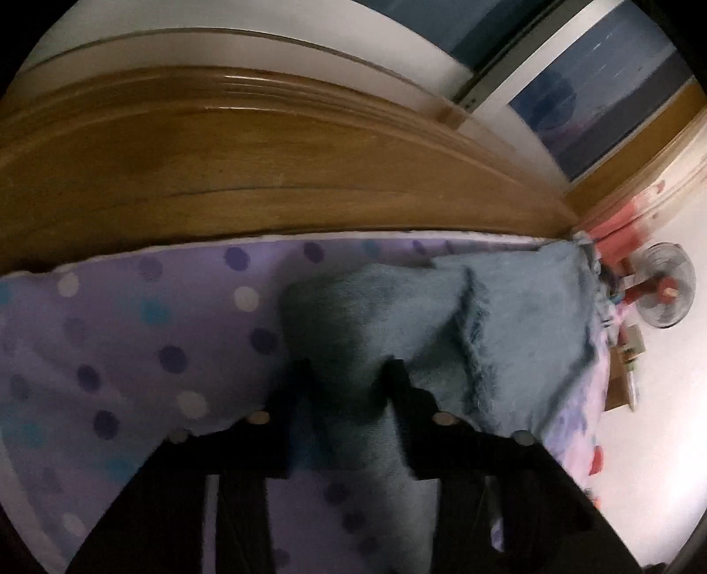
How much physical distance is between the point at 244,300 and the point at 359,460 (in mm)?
89

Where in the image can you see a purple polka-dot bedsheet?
[111,345]

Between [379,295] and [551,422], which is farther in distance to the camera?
[551,422]

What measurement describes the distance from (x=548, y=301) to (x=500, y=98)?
10.29 inches

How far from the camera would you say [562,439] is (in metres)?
0.191

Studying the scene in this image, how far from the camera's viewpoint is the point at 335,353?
119 millimetres

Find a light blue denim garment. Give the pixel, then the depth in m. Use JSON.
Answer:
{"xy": [508, 309], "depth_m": 0.210}

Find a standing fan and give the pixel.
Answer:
(667, 287)

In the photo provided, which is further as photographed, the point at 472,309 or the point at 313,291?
the point at 472,309

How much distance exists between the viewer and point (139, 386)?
0.074 meters

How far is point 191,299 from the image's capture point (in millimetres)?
98

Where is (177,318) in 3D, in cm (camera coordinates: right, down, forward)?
(-7.1, 0.9, 9.2)

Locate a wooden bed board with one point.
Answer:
(265, 177)

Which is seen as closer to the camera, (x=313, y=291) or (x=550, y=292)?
(x=313, y=291)

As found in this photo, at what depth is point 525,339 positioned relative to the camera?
0.701 ft

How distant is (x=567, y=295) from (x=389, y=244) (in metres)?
0.359

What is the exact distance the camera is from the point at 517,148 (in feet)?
1.108

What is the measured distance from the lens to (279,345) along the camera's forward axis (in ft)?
0.373

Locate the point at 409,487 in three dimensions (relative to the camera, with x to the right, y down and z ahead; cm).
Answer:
(2.9, 9.8, 11.1)

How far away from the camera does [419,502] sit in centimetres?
11.0

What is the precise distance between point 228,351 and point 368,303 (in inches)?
2.68
